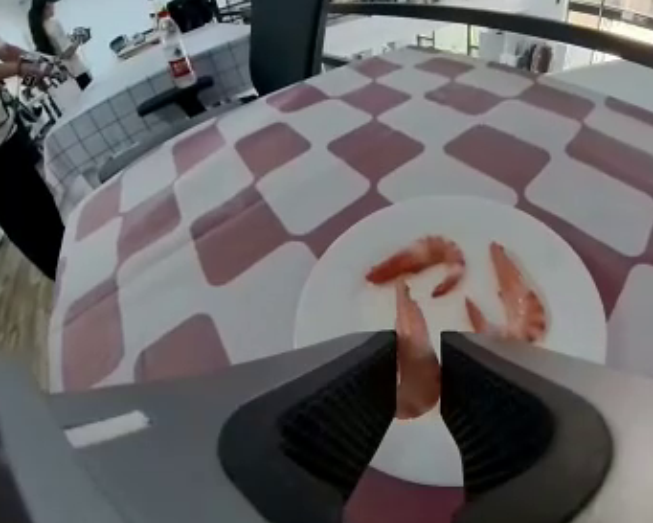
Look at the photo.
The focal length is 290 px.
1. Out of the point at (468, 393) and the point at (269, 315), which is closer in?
the point at (468, 393)
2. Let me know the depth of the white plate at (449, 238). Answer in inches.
6.1 inches
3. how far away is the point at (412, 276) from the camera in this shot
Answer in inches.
6.0 inches
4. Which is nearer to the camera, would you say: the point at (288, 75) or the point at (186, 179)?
the point at (186, 179)
